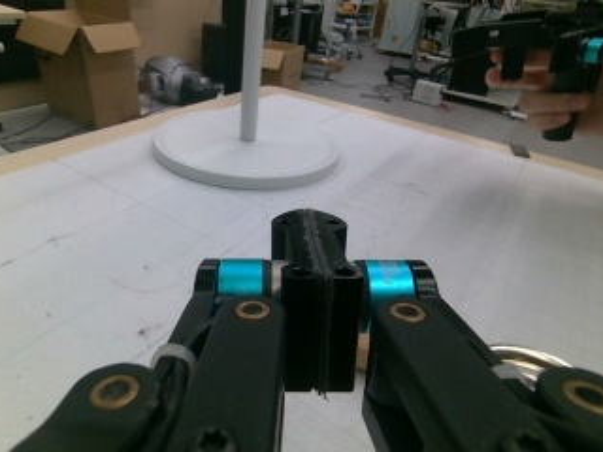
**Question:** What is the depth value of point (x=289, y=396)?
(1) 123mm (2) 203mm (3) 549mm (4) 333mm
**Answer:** (2)

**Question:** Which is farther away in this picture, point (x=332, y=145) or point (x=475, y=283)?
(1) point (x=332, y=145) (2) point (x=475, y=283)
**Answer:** (1)

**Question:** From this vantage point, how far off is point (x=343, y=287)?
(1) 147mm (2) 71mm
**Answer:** (2)

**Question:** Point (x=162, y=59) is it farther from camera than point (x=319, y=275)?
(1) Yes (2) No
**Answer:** (1)

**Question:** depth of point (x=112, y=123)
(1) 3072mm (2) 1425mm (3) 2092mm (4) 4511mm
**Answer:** (3)

